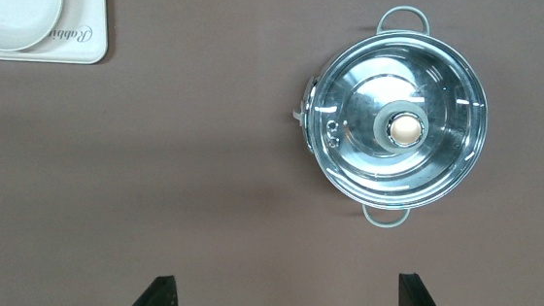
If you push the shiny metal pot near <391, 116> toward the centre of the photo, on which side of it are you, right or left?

Right

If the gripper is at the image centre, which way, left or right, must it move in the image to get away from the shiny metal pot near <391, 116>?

Left

